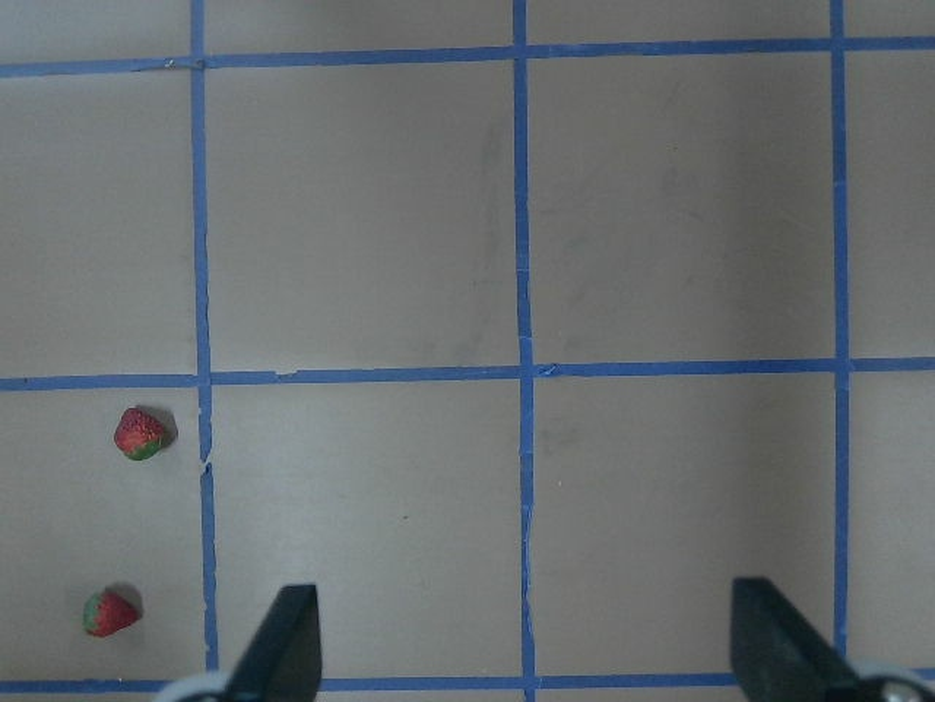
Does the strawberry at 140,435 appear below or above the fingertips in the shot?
above
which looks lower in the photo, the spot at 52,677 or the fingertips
the spot at 52,677
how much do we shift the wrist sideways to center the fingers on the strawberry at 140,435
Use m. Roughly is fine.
left: 0.25 m
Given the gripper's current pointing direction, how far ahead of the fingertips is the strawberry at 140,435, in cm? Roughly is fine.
around 32 cm
